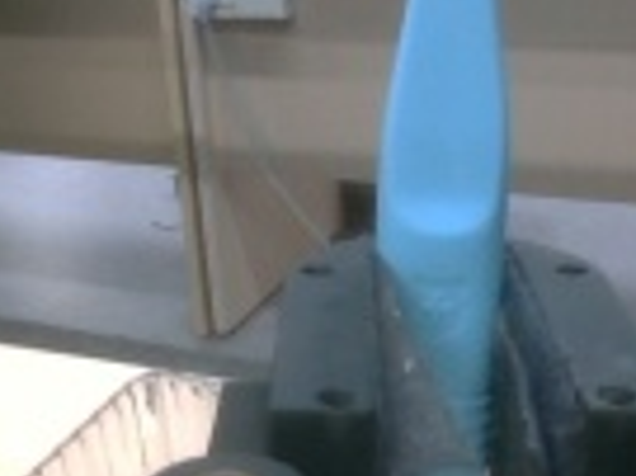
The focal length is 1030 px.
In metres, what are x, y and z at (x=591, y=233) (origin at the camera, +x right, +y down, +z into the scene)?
(0.565, -0.009, 2.103)

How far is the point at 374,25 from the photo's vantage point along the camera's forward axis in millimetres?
1383

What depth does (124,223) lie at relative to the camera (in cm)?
220.0

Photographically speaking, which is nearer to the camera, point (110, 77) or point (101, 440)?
point (101, 440)

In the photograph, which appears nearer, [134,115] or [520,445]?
[520,445]

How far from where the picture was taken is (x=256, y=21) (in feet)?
4.734

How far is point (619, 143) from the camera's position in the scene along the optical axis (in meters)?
1.323

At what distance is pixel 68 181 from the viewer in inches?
97.95

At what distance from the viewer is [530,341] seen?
0.086 meters

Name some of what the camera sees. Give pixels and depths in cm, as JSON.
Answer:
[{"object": "toothbrush", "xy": [449, 139], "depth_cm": 8.7}]

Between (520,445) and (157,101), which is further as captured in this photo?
(157,101)

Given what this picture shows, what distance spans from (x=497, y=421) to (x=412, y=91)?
0.030 m

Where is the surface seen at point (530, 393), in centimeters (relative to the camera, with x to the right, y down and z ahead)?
(1.8, 1.3, 8.4)

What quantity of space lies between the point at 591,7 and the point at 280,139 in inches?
18.95

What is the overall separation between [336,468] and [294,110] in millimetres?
1419

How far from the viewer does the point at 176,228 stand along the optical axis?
2161 mm

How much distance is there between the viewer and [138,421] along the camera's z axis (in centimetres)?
22.2

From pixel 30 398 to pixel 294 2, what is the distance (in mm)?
1050
